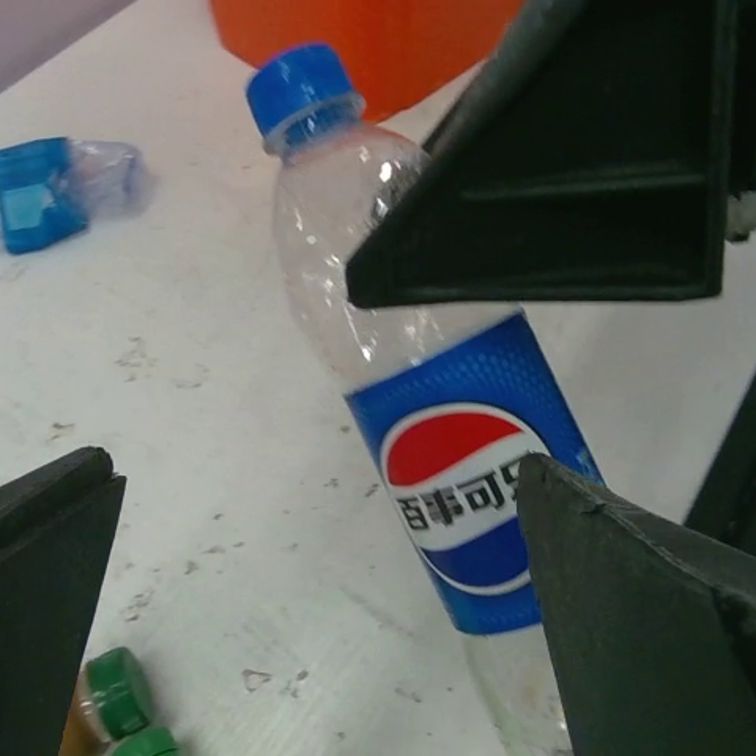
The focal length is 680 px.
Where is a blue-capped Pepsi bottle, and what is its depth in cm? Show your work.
Location: (454, 397)
Opposite edges: (363, 434), (539, 348)
Size in pixels = √((539 - 363)² + (434 - 348)²) = 196 px
Real size ≈ 5.2 cm
Distance = focal length · real size / size in pixels = 680 · 5.2 / 196 = 18.0 cm
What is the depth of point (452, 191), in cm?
15.2
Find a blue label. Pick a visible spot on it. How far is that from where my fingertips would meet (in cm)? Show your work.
Where the fingertips would meet: at (312, 464), depth ≈ 14.9 cm
Blue label: at (41, 211), depth ≈ 53.1 cm
Ahead = object depth - fingertip depth = 53.1 - 14.9 = 38.2 cm
Right of the fingertips ≈ -22.6 cm
Down from the fingertips ≈ -15.4 cm
Total distance = √(ahead² + right² + down²) = √(38.2² + (-22.6)² + (-15.4)²) = 47.0 cm
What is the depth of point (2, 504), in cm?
10.5
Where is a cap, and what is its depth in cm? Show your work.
Location: (300, 79)
Opposite edges: (249, 104), (342, 64)
Size in pixels = √((342 - 249)² + (104 - 64)²) = 101 px
Real size ≈ 2.8 cm
Distance = focal length · real size / size in pixels = 680 · 2.8 / 101 = 18.9 cm
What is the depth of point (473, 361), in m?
0.173
